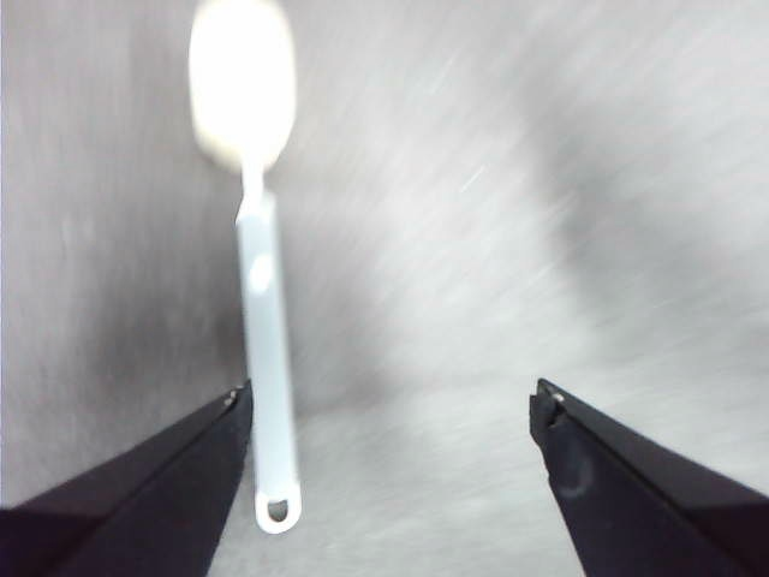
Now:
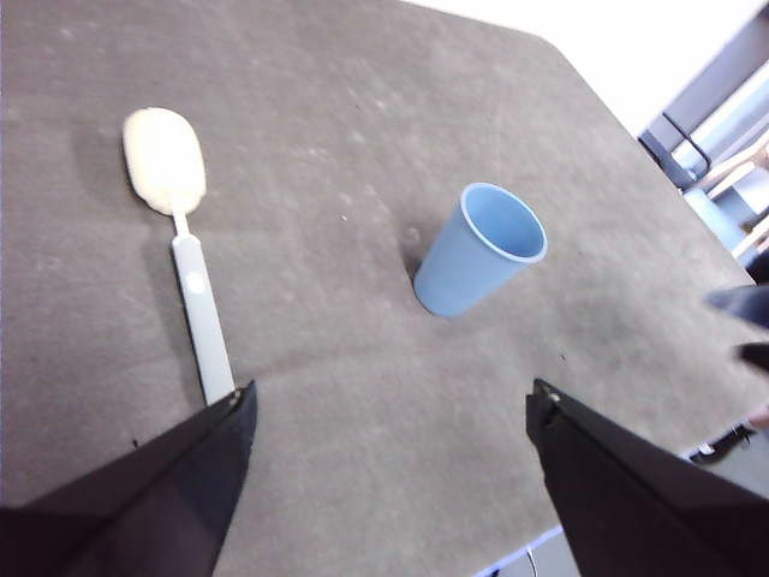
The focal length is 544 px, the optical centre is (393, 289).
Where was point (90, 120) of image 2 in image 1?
[158, 28]
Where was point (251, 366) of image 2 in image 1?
[320, 395]
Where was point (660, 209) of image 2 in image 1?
out of view
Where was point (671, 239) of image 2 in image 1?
out of view
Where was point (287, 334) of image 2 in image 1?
[373, 351]
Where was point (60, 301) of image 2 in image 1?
[87, 288]
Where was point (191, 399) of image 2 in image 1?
hidden
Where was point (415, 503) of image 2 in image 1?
out of view
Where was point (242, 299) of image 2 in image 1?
[320, 297]
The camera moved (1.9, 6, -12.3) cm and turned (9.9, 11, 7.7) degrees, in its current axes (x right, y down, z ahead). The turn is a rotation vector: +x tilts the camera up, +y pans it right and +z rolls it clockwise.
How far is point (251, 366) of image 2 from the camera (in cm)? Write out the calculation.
Match in image 1: (320, 395)
Lens distortion: small
Without the rotation = (320, 395) rotated by (-9.9, -11, -7.7) degrees = (226, 522)
Parallax in y = 522 - 366 = 156 px
Pixels from centre = 522 - 289 = 233 px
Depth = (focal length · move down - pixels from centre · move ahead) / parallax = (544 · 6 - 233 · (-12.3)) / 156 = (3264 - (-2865.9)) / 156 = 6129.9 / 156 = 39.3 cm
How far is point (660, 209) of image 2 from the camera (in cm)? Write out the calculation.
Match in image 1: out of view, so can't triangulate
Depth by eye ≈ 88.0 cm
